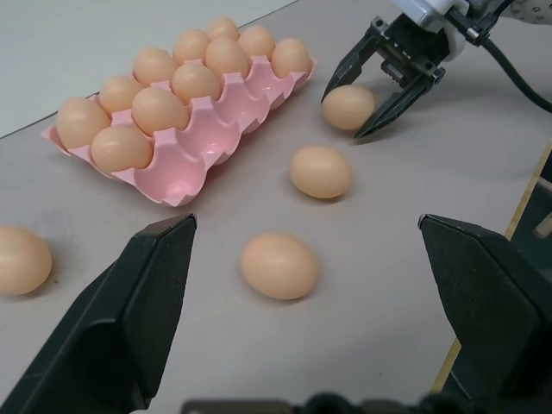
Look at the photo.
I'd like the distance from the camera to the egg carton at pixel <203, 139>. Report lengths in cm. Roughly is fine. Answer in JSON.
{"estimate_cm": 27}

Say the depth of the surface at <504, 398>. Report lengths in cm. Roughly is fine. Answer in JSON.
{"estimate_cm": 7}

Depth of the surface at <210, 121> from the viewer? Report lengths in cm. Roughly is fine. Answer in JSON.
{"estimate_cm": 27}

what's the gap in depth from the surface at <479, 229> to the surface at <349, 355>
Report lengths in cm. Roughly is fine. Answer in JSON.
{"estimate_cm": 10}

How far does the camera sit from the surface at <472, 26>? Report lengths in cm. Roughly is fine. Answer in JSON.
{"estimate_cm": 25}

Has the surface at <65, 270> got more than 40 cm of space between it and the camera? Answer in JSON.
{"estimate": false}

